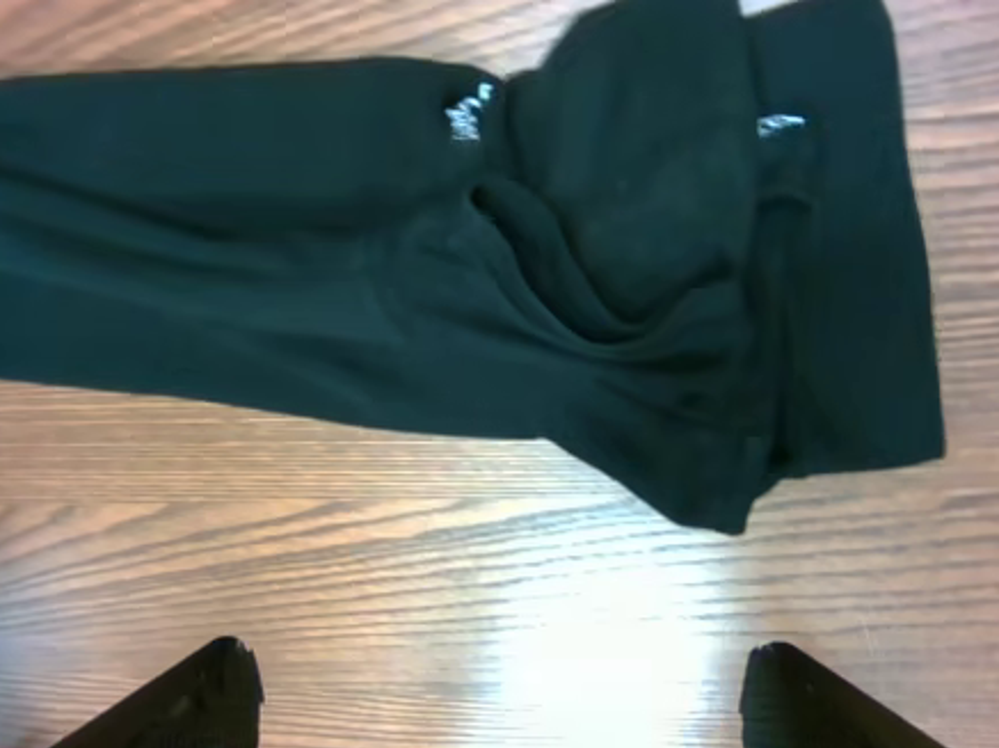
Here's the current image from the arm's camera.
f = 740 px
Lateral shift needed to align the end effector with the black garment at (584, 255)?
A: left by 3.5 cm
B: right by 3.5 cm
B
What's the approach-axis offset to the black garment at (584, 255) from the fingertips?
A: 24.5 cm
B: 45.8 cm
A
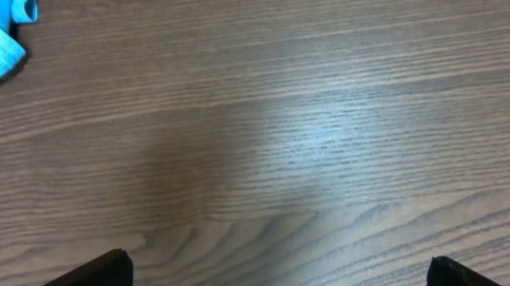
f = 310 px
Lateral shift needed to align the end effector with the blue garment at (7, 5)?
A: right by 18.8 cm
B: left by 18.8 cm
B
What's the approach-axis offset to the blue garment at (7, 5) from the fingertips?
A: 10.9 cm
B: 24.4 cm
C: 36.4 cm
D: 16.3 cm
D
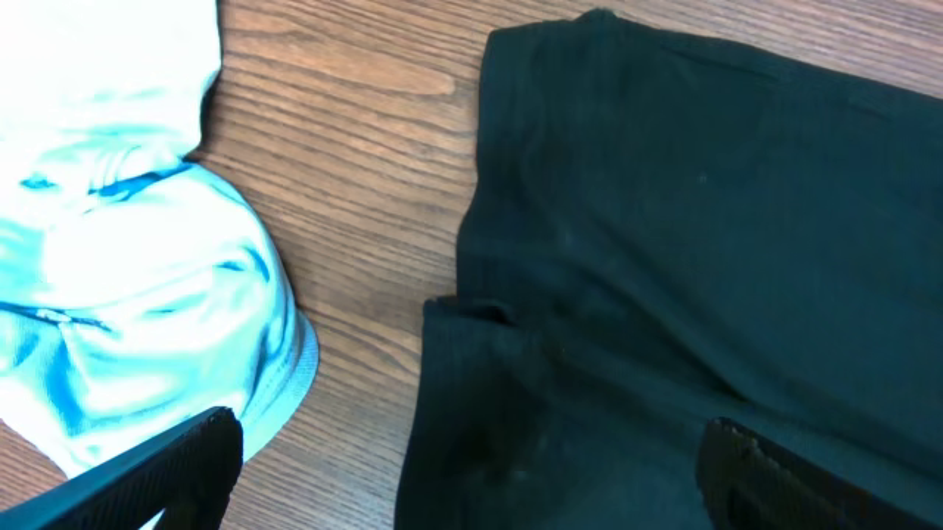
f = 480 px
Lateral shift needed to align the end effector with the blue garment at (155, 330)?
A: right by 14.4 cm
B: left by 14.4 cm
B
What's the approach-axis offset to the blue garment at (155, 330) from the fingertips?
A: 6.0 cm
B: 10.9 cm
B
